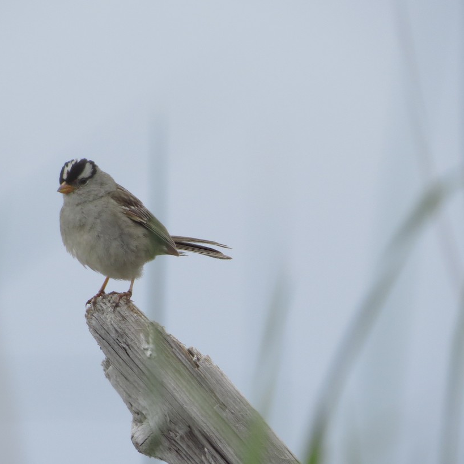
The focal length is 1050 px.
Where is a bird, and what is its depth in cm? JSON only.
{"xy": [114, 227], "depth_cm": 78.4}
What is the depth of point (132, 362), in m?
0.529
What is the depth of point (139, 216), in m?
0.796
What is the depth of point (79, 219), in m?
0.797
